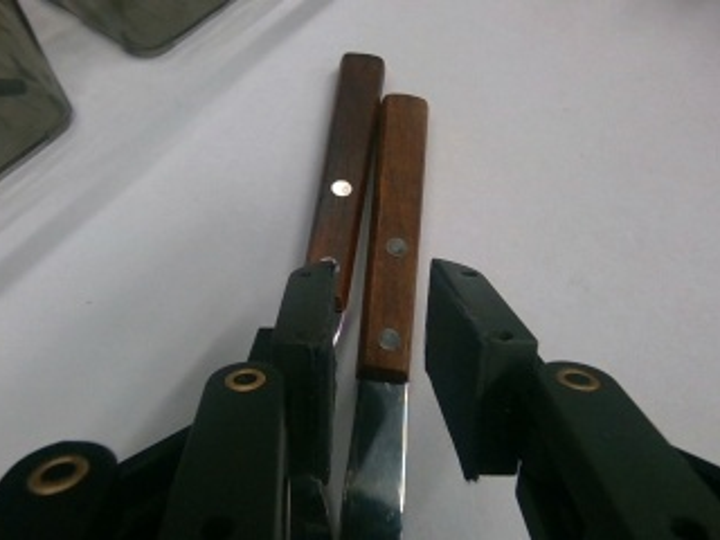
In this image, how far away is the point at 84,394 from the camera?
0.121 meters

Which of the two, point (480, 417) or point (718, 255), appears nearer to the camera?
point (480, 417)

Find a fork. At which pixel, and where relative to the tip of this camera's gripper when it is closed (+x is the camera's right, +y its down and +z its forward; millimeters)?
(345, 169), offset (-9, -38, 36)

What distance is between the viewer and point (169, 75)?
6.76 inches

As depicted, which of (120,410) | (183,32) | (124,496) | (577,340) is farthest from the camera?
(183,32)

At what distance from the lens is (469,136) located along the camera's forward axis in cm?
17.3

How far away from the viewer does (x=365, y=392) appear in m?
0.123

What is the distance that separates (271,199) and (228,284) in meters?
0.032

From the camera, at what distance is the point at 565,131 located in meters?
0.179

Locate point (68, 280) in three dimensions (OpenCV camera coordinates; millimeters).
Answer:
(-82, 3, 134)

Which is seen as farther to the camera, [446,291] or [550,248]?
[550,248]

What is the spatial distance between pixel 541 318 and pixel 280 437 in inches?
4.17

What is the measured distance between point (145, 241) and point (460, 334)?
10.2cm

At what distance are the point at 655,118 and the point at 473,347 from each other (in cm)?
16.1

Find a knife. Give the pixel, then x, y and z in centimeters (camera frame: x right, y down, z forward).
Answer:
(392, 246), at (0.9, -0.7, 13.8)

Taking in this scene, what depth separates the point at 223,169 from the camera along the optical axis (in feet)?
0.512

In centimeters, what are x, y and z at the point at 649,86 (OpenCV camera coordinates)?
(11.3, -7.2, 19.5)

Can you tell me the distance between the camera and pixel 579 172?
0.562 ft

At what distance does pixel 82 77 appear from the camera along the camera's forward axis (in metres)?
0.167
